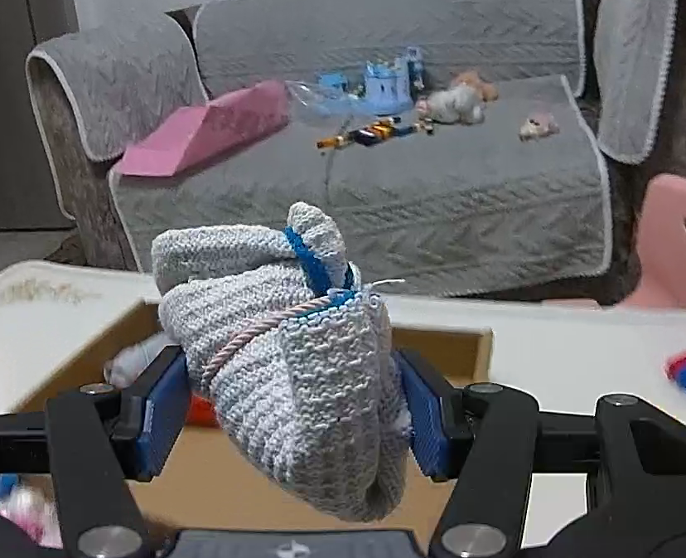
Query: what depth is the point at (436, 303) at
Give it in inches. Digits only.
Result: 22.7
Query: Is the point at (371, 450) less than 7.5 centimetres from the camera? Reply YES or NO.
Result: NO.
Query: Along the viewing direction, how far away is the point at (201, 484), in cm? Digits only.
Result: 40.2
